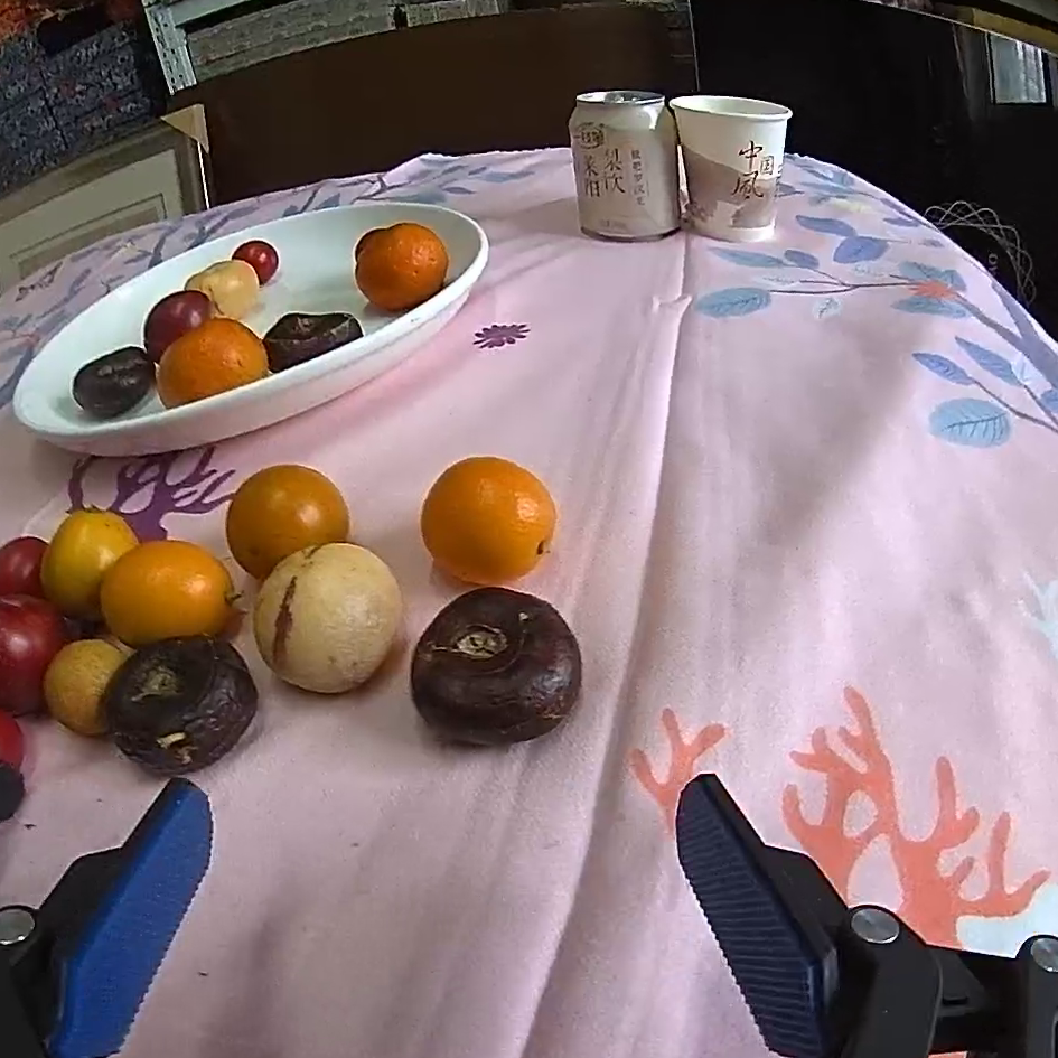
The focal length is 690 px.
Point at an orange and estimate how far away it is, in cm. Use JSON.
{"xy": [488, 513], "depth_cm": 18.1}
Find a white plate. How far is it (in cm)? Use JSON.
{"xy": [315, 245], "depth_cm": 39.5}
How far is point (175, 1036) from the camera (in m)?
0.124
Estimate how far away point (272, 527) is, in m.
0.194
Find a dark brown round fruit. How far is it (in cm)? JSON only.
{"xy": [495, 670], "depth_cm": 15.7}
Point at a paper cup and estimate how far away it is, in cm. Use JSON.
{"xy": [731, 139], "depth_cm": 29.1}
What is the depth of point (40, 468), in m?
0.300
